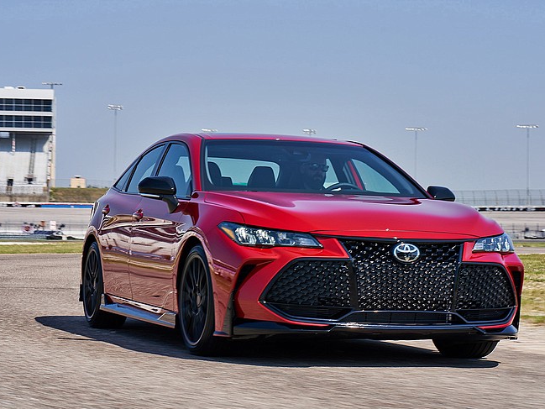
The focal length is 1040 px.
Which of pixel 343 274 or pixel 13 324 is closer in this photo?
pixel 343 274

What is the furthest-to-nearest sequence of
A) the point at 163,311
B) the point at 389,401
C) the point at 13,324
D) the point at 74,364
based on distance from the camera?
the point at 13,324 → the point at 163,311 → the point at 74,364 → the point at 389,401

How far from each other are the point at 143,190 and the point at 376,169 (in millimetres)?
1934

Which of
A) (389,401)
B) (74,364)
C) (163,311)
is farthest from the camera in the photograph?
(163,311)

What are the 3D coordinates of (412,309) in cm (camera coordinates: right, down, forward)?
(88, 66, 658)

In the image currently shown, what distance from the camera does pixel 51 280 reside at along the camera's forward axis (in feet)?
57.2

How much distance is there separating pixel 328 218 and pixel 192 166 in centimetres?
163

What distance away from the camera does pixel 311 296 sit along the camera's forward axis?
257 inches

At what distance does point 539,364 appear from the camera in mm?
7096

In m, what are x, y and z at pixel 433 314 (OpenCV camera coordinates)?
(1.03, 0.70, 6.63)

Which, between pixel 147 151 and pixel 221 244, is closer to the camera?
pixel 221 244

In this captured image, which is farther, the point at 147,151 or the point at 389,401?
the point at 147,151

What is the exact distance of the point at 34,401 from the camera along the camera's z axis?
5.02 meters

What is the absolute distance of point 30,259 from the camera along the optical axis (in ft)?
90.1

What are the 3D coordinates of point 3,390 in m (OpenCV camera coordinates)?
(-1.38, 0.96, 5.39)

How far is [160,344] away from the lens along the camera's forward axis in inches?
308

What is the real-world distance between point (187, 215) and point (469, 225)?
1.96 m

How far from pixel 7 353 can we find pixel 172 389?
1996 mm

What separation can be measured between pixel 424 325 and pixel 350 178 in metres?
1.81

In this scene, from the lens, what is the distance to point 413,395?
5389 millimetres

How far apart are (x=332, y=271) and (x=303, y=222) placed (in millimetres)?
362

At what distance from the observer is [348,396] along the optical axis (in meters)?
5.26

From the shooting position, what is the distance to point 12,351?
7167mm
